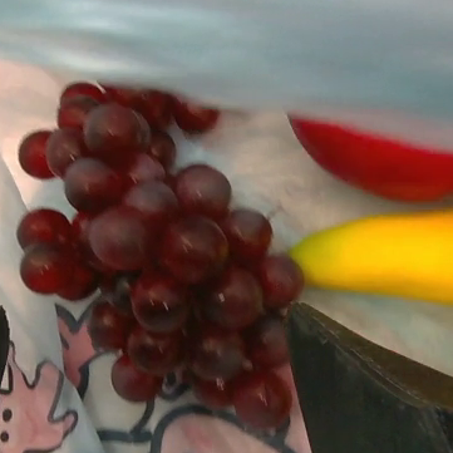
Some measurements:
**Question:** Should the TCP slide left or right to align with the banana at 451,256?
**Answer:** right

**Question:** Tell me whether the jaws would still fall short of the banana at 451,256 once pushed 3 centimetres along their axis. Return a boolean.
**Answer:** false

